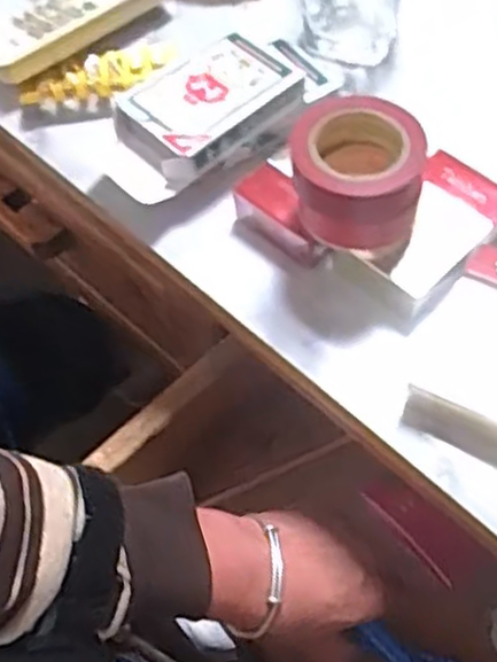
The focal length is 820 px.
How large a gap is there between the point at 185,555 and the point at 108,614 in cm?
4.4

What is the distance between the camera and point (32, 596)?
0.335 metres

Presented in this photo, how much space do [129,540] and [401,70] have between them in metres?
0.350

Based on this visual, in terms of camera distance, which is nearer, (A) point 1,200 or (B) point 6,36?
(B) point 6,36

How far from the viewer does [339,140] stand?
0.413m

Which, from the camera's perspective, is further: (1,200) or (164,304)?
(1,200)

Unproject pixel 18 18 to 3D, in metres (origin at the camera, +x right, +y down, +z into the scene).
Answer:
(-0.143, -0.193, 0.548)

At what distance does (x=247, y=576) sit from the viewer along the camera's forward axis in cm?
40.4

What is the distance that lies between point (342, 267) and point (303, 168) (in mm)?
72

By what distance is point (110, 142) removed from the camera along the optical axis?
0.502 m

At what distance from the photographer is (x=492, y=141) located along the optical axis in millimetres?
509

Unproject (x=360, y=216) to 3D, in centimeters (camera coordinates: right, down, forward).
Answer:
(5.4, -5.4, 39.9)

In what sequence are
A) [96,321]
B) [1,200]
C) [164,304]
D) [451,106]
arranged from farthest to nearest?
[96,321] > [1,200] > [164,304] > [451,106]

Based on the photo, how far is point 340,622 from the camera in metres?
0.435

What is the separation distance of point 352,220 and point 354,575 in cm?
19.0

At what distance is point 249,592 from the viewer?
0.403 meters

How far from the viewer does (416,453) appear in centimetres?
38.5

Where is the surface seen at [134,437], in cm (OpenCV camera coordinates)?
(-7.2, 6.9, 52.3)

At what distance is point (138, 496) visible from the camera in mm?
388

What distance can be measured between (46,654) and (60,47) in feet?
1.179

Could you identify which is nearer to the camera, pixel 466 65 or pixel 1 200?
pixel 466 65

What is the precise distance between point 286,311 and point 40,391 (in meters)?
0.331

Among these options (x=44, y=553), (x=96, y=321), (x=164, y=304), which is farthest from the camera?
(x=96, y=321)
